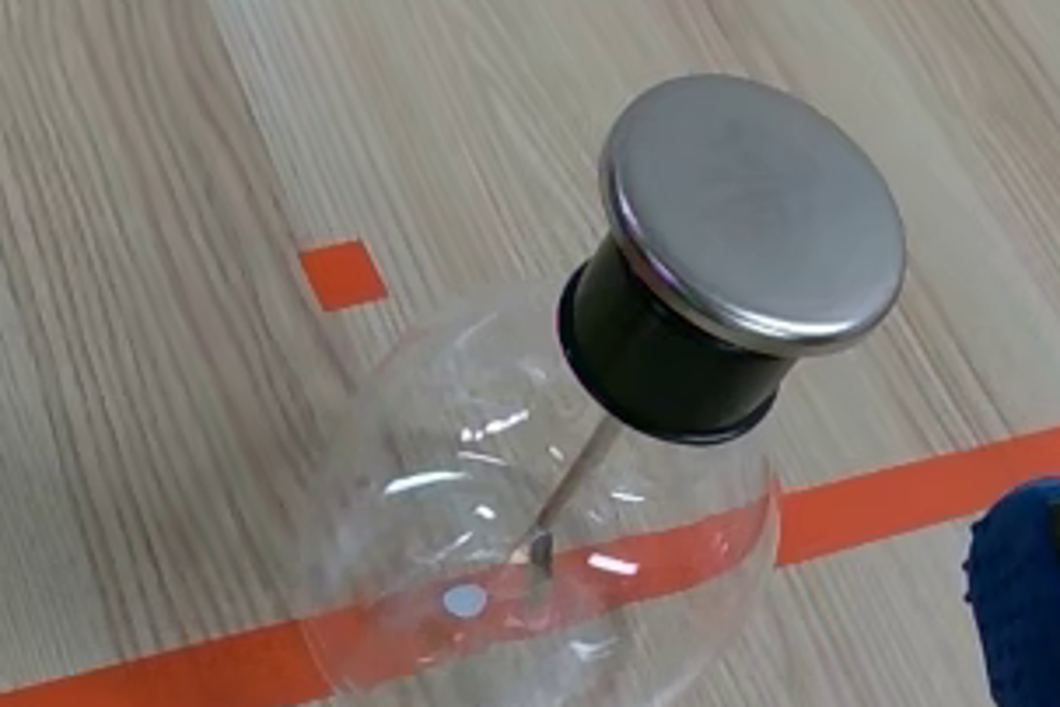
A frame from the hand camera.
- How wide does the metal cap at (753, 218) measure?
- 5.0 cm
